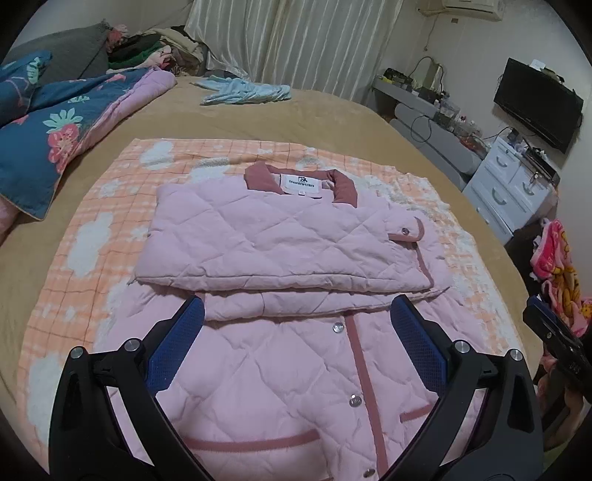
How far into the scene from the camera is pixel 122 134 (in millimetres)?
535

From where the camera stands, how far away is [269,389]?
0.630 ft

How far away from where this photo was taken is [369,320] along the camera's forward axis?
0.28 metres

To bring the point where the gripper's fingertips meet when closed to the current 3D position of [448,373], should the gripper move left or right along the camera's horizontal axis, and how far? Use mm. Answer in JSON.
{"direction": "right", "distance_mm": 52}

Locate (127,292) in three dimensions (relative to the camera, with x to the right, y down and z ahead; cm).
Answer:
(-21.3, 7.2, 22.4)

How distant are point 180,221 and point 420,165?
0.93 meters

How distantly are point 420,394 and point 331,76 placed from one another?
2863 millimetres

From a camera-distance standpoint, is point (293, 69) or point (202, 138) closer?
point (202, 138)

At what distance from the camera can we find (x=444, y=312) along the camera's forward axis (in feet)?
1.03

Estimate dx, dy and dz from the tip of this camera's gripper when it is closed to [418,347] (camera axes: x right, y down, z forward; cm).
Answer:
(5.1, 1.1, -5.5)

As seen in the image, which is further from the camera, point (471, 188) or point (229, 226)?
point (471, 188)

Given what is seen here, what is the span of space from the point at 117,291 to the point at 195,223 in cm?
15.4

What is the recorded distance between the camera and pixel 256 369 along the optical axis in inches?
8.13

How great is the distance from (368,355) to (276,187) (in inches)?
12.70

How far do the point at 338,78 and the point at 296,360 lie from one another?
112.25 inches

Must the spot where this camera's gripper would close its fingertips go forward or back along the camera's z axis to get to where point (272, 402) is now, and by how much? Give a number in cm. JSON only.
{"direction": "forward", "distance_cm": 5.2}

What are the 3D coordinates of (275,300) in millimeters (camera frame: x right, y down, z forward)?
(-22, 72, 248)

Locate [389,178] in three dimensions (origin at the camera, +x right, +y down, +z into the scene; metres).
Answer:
(0.274, -0.169, 0.615)

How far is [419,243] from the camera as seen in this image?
38.3 cm

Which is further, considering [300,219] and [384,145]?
[384,145]

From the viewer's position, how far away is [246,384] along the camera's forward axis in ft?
0.63

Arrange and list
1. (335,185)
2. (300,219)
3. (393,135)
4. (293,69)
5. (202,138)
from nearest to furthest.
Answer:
1. (300,219)
2. (335,185)
3. (202,138)
4. (393,135)
5. (293,69)

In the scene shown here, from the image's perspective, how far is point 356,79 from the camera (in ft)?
7.25

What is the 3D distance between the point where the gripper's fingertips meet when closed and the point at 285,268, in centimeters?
12.7

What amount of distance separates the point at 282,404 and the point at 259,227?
0.712 feet

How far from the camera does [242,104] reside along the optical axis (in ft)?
2.81

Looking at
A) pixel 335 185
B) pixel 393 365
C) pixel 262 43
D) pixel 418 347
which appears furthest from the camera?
pixel 262 43
